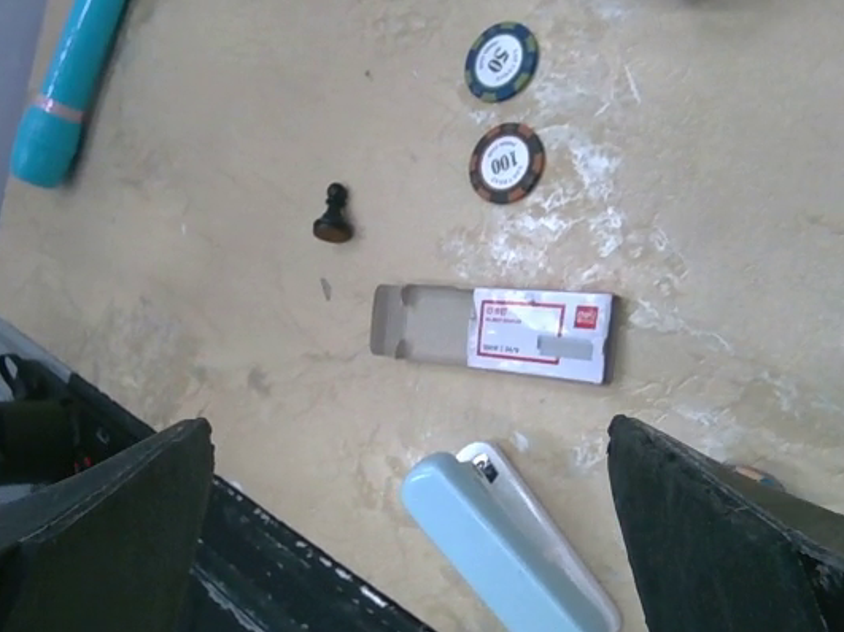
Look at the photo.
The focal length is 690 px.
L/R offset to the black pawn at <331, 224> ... 4.2 cm to the left.
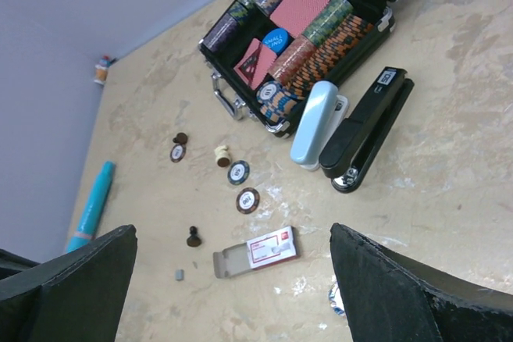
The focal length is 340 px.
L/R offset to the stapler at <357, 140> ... 13.5 cm to the right.
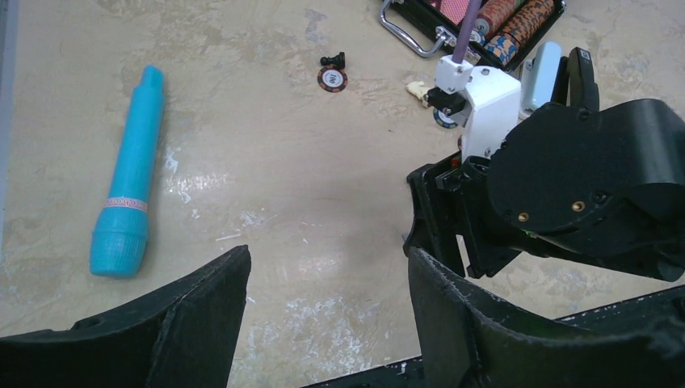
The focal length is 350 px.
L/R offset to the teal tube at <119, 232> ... 19.8 cm to the left.
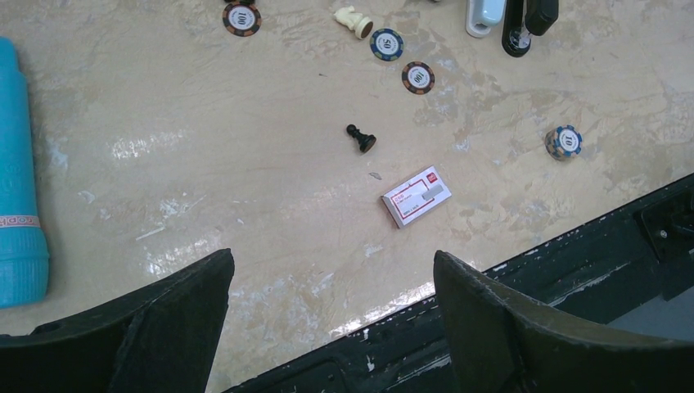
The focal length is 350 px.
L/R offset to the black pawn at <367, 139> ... 2.5 cm to the right.
